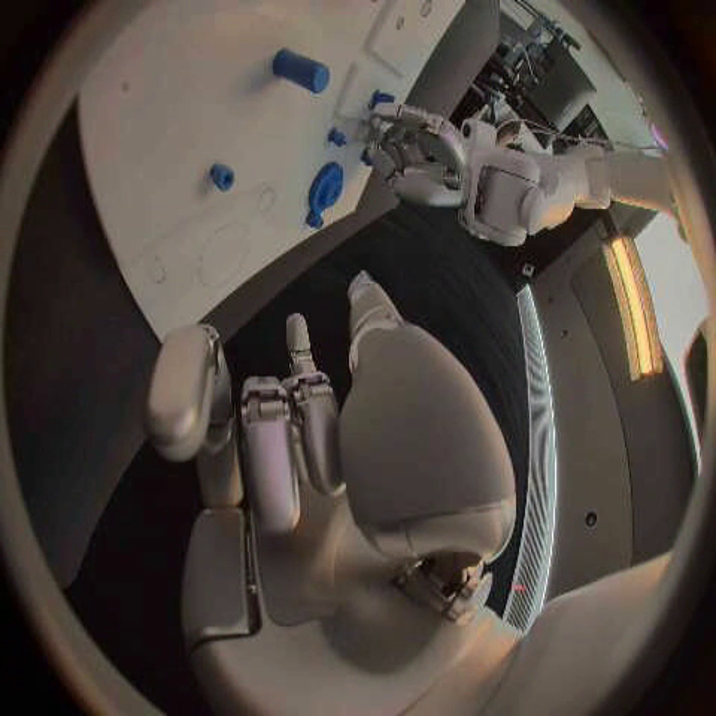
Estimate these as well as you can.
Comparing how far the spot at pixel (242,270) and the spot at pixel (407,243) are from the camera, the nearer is the spot at pixel (242,270).
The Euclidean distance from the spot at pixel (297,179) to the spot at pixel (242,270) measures 11cm.
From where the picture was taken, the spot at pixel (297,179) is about 19cm away.
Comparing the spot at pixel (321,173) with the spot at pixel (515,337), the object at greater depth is the spot at pixel (515,337).
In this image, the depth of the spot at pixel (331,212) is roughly 31cm.
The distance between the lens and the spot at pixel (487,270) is 182cm.
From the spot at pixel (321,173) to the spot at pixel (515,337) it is 215cm.
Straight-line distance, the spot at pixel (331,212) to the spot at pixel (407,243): 117cm.
